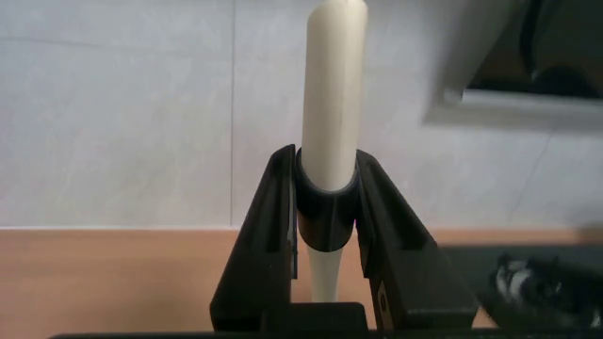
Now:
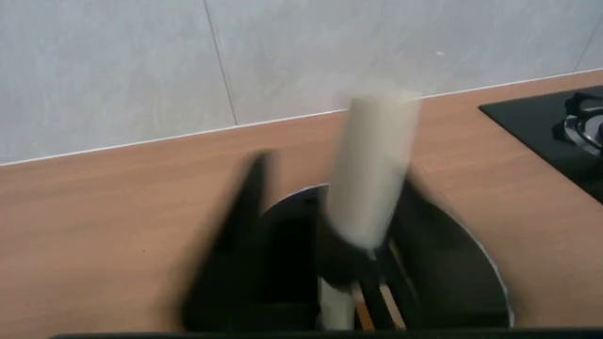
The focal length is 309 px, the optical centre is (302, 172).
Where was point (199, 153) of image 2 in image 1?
[194, 250]
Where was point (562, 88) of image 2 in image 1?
[498, 240]
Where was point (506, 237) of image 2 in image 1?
out of view
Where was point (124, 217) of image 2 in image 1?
[120, 307]
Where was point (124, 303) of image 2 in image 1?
out of view
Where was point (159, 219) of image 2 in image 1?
[153, 315]
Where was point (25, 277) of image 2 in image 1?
out of view
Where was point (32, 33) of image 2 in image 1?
[82, 128]
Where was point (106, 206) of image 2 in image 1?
[103, 293]
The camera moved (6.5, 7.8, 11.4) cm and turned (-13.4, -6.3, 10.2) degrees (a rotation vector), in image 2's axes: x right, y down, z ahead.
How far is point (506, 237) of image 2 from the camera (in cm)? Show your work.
In image 1: out of view, so can't triangulate
Depth by eye ≈ 35.2 cm
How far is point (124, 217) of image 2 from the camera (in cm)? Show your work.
In image 1: (120, 307)
Lens distortion: small
Corrected for the turn = (120, 307) rotated by (13.4, 6.3, -10.2) degrees = (192, 246)
Shift in x = 192 - 124 = 68 px
Pixels from centre = 192 - 302 = -110 px
Depth = (focal length * move right - pixels from centre * move ahead) / shift = (309 * 6.5 - (-110) * 11.4) / 68 = (2008.5 - (-1254)) / 68 = 3262.5 / 68 = 48.0 cm
